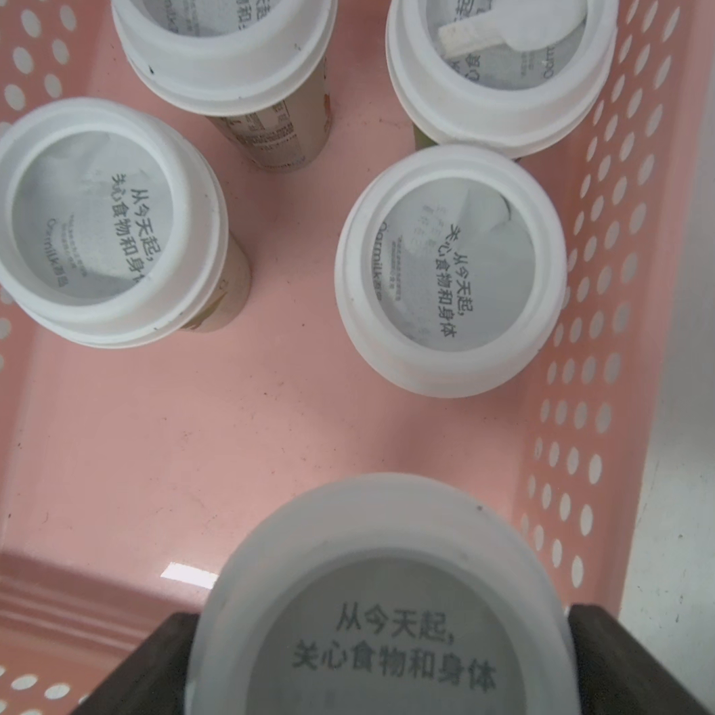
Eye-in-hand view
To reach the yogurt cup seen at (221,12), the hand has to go left.
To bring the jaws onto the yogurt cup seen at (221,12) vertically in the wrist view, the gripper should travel 11.7 centimeters up.
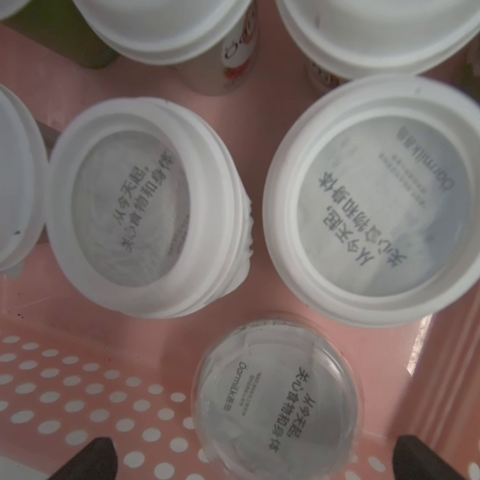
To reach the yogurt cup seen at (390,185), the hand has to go right.
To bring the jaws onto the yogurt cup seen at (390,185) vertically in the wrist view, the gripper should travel 7.0 centimeters up.
